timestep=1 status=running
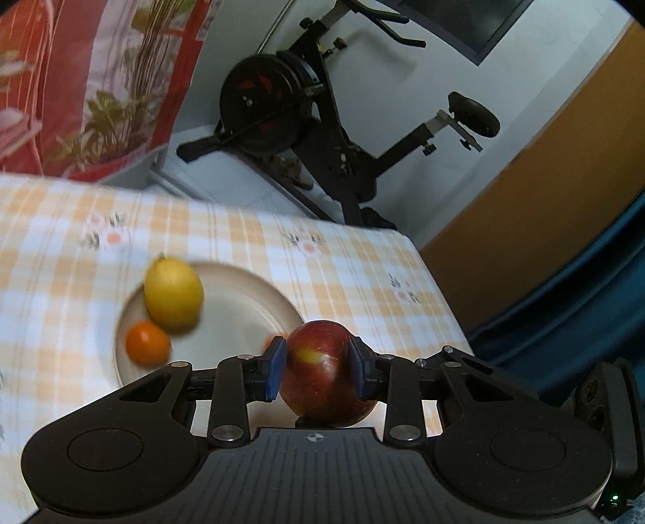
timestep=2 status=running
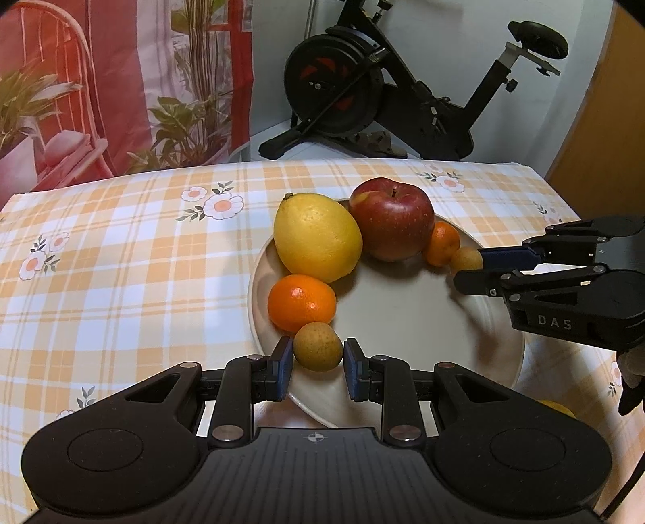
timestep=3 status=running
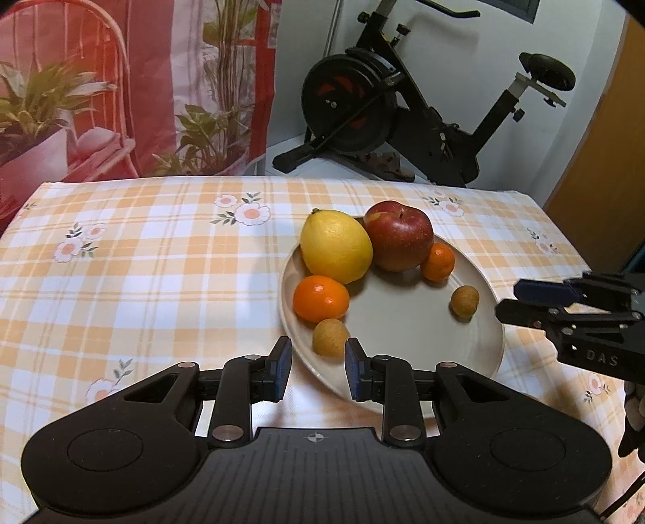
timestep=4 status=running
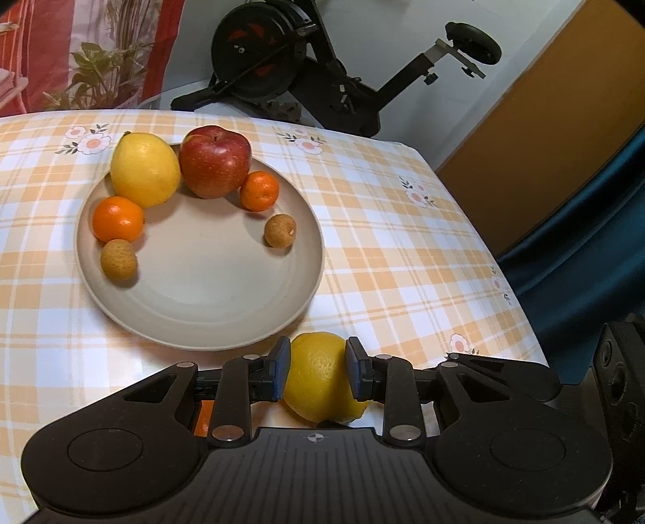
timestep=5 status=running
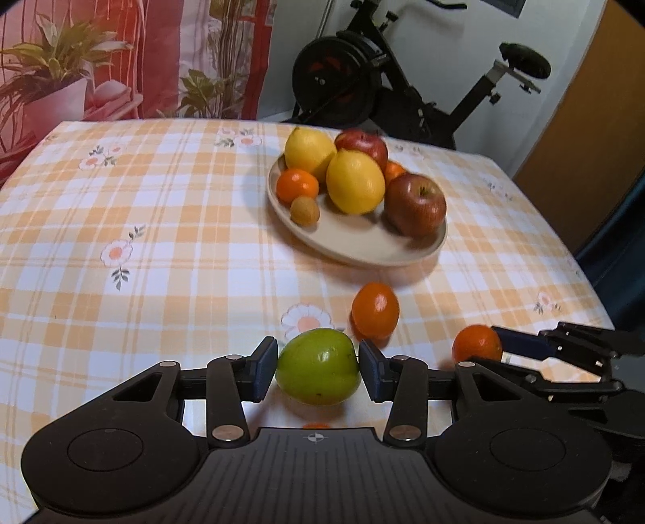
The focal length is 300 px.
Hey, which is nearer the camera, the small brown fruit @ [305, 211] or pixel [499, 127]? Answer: The small brown fruit @ [305, 211]
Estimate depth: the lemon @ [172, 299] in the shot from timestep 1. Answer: 23.2cm
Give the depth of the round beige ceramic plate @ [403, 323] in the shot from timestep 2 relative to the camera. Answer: 20.2cm
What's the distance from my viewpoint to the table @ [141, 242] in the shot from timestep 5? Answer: 23.4cm
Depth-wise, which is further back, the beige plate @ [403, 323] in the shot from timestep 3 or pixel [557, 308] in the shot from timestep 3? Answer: The beige plate @ [403, 323] in the shot from timestep 3
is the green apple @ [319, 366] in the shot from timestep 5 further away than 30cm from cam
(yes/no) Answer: No
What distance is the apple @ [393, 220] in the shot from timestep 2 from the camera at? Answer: 19.4cm
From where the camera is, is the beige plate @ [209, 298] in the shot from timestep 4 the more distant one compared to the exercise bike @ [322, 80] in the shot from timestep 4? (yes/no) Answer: No
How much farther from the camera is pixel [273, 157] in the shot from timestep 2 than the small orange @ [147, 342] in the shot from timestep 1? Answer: 99.0cm
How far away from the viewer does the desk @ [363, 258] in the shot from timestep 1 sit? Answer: 48.7cm
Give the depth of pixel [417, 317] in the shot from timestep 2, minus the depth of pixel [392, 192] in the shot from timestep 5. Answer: -7.1cm
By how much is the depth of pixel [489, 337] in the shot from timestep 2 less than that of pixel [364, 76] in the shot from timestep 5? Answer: 86.8cm
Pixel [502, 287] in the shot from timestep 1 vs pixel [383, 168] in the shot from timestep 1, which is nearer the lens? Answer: Pixel [502, 287] in the shot from timestep 1
